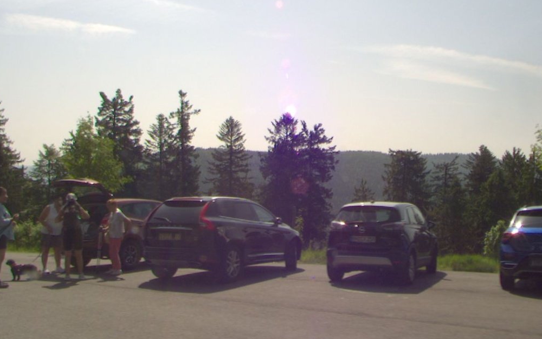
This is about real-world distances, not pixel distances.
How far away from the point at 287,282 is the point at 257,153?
221ft

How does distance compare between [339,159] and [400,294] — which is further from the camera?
[339,159]

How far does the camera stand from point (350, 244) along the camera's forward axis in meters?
10.2

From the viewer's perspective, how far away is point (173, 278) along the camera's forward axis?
11015 millimetres

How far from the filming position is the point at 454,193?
70.0 meters

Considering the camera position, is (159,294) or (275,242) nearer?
(159,294)

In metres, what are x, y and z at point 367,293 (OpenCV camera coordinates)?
(1.67, 2.08, 9.10)

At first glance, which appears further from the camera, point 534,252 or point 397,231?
point 397,231

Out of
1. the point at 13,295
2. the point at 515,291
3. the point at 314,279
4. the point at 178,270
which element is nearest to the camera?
the point at 13,295

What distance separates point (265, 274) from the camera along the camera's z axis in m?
12.0

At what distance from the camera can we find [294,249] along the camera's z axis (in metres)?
12.6

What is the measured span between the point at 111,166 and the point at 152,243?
10.00 metres

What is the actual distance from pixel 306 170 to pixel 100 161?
171 ft

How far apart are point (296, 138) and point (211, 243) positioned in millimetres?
65703

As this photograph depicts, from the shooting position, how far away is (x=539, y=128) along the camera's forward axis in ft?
46.4

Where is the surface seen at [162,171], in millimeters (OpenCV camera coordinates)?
(-15536, 296, 77945)

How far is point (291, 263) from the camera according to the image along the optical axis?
498 inches

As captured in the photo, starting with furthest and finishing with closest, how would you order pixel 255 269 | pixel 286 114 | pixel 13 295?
pixel 286 114 → pixel 255 269 → pixel 13 295

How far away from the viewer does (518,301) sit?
852 centimetres

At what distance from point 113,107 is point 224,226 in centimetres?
7575

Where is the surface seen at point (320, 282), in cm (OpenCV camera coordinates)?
(99, 216, 1046)

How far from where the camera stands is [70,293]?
9.16 metres

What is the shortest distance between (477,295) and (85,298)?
653 cm
